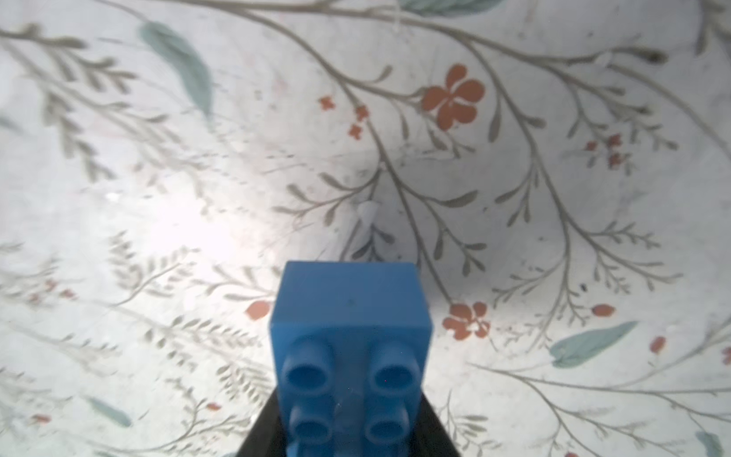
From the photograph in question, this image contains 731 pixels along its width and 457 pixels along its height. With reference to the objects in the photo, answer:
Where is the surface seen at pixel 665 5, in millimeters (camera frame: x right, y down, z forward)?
(74, -52, 78)

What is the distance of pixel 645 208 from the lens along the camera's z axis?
10.0 centimetres

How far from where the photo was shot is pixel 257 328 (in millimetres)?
116

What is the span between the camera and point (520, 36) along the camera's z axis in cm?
7.9

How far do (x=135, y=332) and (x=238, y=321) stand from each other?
4.3 centimetres

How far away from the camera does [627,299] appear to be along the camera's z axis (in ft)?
0.379

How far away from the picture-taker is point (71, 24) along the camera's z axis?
2.87 inches

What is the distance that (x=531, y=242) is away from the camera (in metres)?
0.104

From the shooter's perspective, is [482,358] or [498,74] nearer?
[498,74]

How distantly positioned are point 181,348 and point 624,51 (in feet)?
0.570

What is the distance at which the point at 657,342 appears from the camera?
12.5 centimetres

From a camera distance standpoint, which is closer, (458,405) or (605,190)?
(605,190)

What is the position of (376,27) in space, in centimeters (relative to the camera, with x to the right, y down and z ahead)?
(0.3, -4.8, 7.7)

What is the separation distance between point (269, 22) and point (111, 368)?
0.144 m

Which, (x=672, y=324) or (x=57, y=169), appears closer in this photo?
(x=57, y=169)

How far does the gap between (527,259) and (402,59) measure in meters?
0.075

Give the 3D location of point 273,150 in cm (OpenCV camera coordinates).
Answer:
(-2.8, -2.2, 8.8)

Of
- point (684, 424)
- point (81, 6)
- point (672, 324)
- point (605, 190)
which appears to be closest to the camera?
point (81, 6)

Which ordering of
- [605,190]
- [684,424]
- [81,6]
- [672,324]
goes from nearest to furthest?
[81,6], [605,190], [672,324], [684,424]

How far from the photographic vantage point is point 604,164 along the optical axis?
3.70 inches

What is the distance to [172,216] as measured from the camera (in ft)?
0.314

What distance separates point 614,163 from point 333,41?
8.9cm

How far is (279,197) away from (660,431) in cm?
20.1
